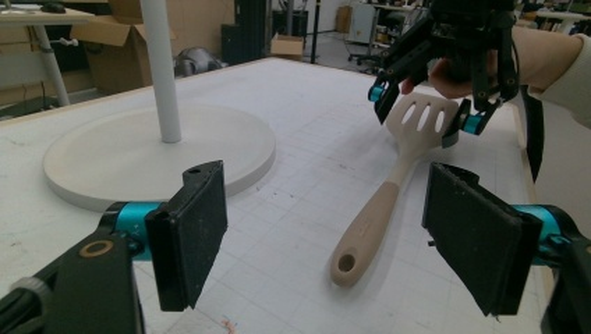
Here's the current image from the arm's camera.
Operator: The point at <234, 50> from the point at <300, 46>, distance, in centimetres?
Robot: Just about 79.8 cm.
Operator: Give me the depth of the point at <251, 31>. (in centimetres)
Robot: Somewhere near 273.7 cm.
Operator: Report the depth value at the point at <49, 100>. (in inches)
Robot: 72.1 in, roughly.
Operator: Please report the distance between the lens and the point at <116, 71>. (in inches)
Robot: Somewhere near 83.2 in.
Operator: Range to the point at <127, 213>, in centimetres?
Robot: The point at <127, 213> sits about 7.8 cm away.
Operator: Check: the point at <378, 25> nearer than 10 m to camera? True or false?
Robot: True.
